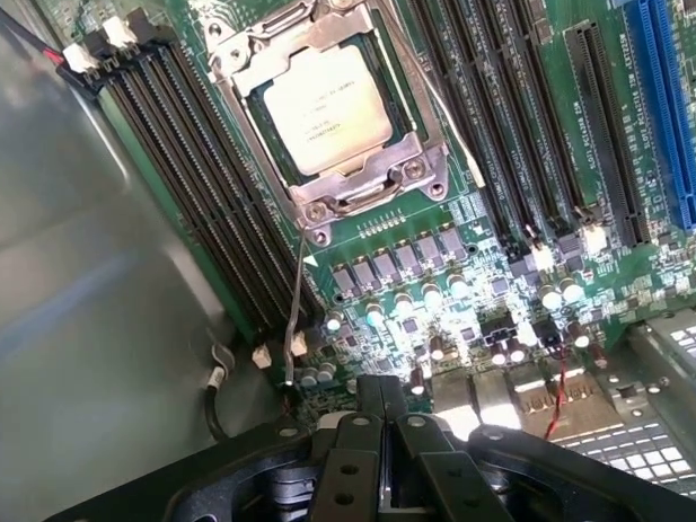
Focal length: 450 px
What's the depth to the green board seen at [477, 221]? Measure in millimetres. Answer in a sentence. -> The distance from the camera to the green board seen at [477, 221] is 194 millimetres.
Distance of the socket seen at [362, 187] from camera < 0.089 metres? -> no
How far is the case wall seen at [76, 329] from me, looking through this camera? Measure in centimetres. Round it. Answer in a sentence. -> The range from the camera to the case wall seen at [76, 329] is 15 centimetres.
